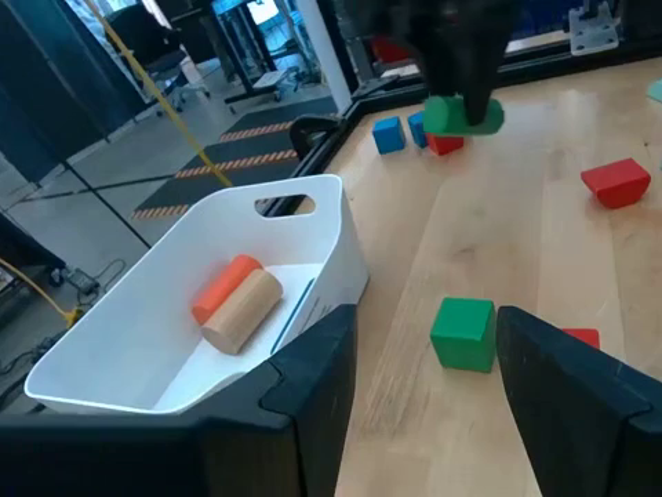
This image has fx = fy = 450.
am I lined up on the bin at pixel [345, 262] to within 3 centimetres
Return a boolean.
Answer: False
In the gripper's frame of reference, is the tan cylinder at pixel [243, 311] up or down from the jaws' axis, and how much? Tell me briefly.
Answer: Move the gripper 9 centimetres down.
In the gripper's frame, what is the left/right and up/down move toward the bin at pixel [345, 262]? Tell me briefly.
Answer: Move 4 centimetres left and 6 centimetres down.
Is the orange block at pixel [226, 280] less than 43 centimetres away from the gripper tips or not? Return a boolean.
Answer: True
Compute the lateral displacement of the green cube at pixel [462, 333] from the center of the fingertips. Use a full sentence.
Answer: The lateral shift required before the jaws line up with the green cube at pixel [462, 333] is 3 centimetres right.
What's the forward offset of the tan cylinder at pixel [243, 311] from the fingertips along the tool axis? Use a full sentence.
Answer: The forward distance from the fingertips along the gripper's pointing direction to the tan cylinder at pixel [243, 311] is 19 centimetres.
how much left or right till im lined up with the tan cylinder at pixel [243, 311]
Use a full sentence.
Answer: Laterally, the tan cylinder at pixel [243, 311] lies away from the gripper tips by 12 centimetres left.
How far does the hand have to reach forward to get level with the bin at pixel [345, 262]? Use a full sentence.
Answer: Along the gripper's pointing direction, the bin at pixel [345, 262] lies ahead of the fingertips by 19 centimetres.
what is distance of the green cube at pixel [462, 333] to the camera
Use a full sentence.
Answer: From where the picture was taken, the green cube at pixel [462, 333] is about 24 centimetres away.
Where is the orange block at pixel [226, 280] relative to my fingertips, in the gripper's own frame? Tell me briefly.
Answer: Shift 14 centimetres left, 8 centimetres down and 22 centimetres forward.
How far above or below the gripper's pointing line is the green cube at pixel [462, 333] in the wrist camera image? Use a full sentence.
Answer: Seen from the wrist camera, the green cube at pixel [462, 333] sits off the gripper axis vertically, at 7 centimetres down.
